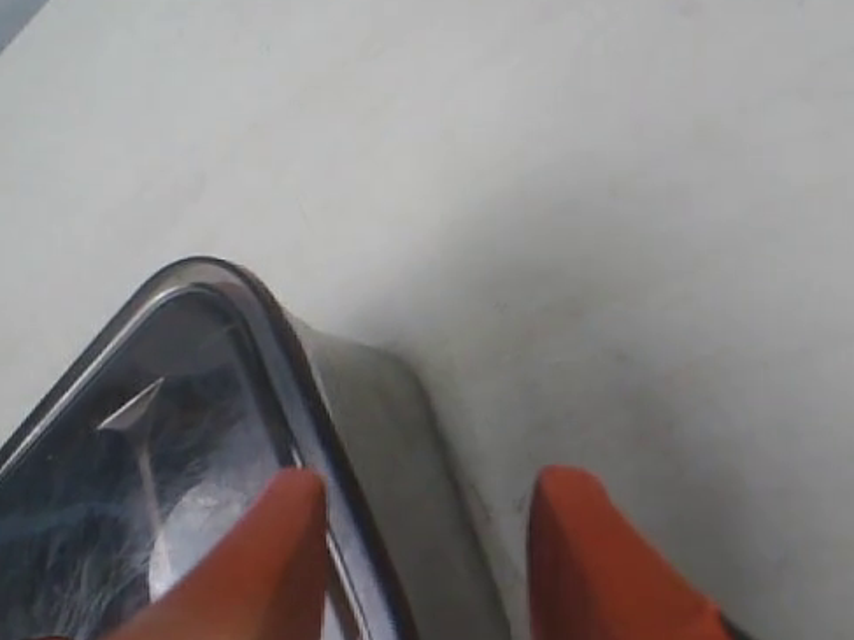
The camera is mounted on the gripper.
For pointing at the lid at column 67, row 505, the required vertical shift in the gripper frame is down.
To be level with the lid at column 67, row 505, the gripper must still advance 8.9 cm.
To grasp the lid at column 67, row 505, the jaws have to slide left.
